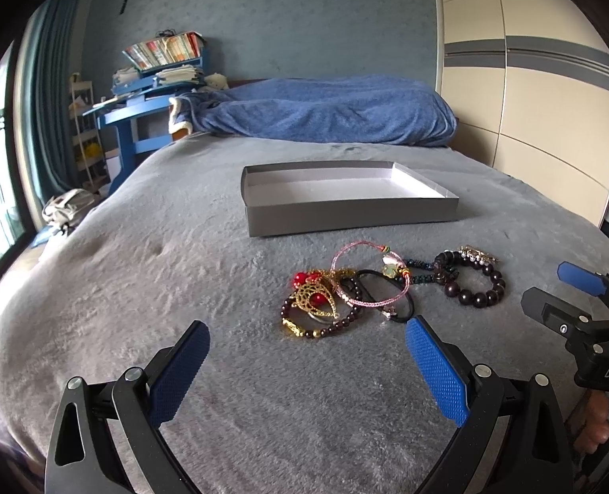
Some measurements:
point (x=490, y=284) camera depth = 19.2 cm.
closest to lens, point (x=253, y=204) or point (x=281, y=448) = Point (x=281, y=448).
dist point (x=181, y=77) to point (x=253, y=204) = 121.7 cm.
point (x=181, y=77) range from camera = 95.9 cm.
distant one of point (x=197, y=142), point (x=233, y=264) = Point (x=197, y=142).
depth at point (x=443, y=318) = 16.0 cm.
